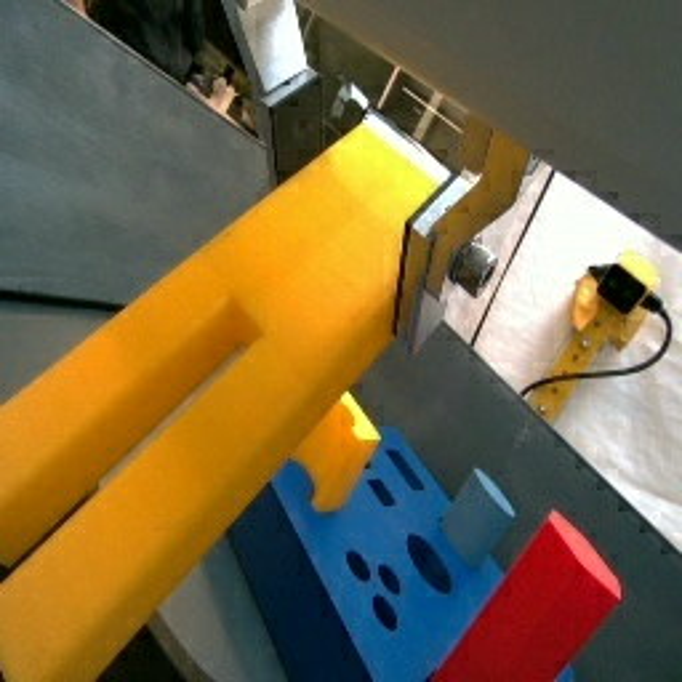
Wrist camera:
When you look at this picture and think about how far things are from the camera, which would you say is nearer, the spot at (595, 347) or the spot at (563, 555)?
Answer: Looks like the spot at (563, 555).
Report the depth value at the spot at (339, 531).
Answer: Approximately 27.8 cm.
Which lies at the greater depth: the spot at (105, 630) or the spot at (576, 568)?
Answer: Probably the spot at (576, 568).
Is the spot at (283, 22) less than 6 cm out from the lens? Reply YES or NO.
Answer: NO
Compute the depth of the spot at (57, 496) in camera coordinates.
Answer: Maybe 10.0 cm.
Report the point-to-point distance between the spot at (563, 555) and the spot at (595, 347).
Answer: About 40.3 cm apart.
